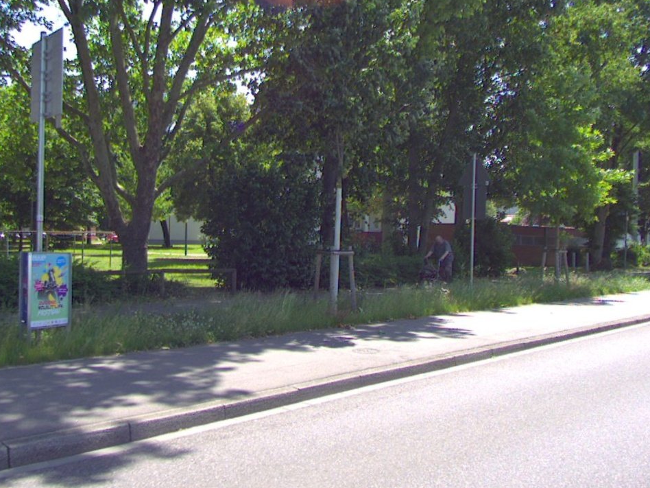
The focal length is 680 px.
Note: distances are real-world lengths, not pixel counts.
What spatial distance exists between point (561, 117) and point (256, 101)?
29.3ft

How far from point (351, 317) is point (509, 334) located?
7.90 feet

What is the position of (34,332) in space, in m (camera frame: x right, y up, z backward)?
(-3.65, -1.08, -8.10)

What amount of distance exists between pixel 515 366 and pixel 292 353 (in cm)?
275

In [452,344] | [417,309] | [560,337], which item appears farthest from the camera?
[417,309]

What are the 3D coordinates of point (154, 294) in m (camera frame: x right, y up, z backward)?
(-3.73, -1.07, -14.60)

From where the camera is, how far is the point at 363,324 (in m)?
11.6

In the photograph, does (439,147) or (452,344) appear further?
(439,147)

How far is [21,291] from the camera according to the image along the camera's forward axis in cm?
803

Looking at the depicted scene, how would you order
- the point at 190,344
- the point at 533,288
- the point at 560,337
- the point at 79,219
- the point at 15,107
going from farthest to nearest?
the point at 79,219 → the point at 15,107 → the point at 533,288 → the point at 560,337 → the point at 190,344

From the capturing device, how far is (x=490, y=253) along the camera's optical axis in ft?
92.7

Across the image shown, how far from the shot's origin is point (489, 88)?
1114 inches

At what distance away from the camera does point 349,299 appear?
13.6 m

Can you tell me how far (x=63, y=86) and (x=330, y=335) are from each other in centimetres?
499

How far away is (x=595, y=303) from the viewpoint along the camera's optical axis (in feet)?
56.5

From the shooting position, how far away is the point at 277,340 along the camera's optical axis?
9.54 metres

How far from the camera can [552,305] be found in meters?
16.3

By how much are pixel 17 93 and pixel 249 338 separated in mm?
11698

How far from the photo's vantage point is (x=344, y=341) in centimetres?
963

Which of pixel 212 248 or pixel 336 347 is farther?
pixel 212 248

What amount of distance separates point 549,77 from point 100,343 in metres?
20.3

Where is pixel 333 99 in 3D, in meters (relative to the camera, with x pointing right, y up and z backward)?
(0.13, 2.78, -13.93)
